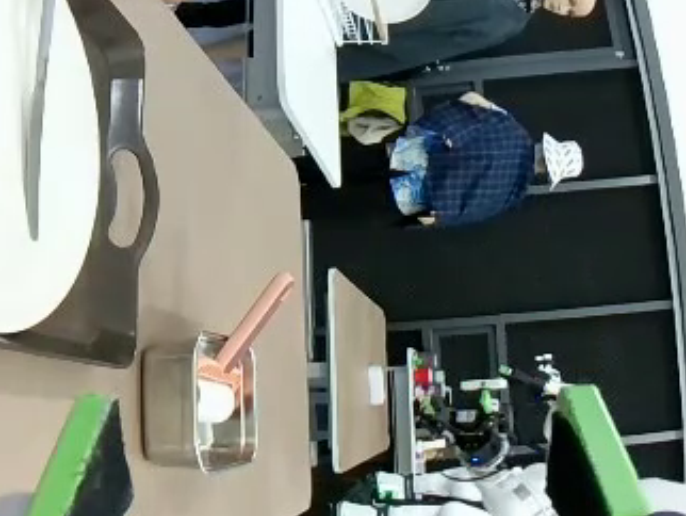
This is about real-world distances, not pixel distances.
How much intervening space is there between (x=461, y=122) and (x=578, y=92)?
129.1 centimetres

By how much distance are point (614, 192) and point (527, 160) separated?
0.999m

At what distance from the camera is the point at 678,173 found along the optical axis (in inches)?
147.35

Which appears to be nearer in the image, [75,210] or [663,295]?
[75,210]

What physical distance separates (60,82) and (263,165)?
62.6 cm

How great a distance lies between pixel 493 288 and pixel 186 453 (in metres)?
3.687

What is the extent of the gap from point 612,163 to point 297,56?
307.5 centimetres

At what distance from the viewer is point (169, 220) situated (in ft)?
2.486

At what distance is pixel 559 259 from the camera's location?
13.487ft

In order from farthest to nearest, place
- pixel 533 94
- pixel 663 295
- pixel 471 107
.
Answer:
pixel 533 94 > pixel 663 295 > pixel 471 107

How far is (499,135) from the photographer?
331.2 cm

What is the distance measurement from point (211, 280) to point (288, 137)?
0.706 meters

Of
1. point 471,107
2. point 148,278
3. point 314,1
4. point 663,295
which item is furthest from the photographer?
point 663,295

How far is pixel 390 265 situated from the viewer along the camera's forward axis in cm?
436.4

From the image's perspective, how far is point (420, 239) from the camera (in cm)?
433.8

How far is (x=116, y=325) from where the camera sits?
1.936 feet

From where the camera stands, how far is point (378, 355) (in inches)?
117.88

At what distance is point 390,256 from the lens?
4.369 metres

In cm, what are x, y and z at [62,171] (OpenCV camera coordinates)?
(-19.5, -5.8, 51.3)

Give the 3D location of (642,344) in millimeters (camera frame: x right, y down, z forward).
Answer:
(1588, 477, 3903)

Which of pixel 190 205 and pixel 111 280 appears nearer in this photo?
pixel 111 280

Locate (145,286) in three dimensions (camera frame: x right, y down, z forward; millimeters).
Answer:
(-178, 28, 688)

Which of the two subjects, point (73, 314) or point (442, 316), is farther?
point (442, 316)
